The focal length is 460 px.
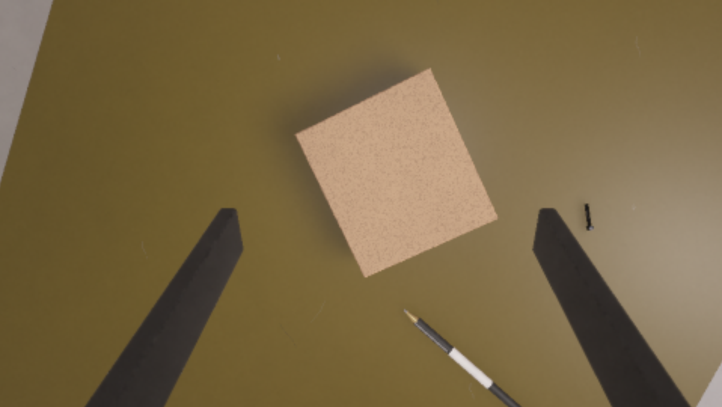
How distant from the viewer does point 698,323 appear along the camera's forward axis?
1.067ft

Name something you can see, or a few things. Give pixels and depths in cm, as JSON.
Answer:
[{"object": "box", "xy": [397, 174], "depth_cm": 29.9}, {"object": "pen", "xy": [475, 371], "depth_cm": 34.6}]

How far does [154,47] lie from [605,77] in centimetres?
33.1

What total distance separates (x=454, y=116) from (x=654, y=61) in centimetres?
14.4

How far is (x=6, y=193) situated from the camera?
1.263 ft

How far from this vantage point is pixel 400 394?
0.363m

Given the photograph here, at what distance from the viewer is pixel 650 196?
31.9 centimetres

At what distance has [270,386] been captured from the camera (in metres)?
0.377

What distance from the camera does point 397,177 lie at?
0.300 meters

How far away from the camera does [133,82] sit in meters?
0.359

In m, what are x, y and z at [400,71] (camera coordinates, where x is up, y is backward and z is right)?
(0.096, -0.331, 0.029)

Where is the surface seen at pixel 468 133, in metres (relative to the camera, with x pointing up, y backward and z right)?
(0.052, -0.330, 0.079)

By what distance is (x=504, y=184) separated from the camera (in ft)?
1.088
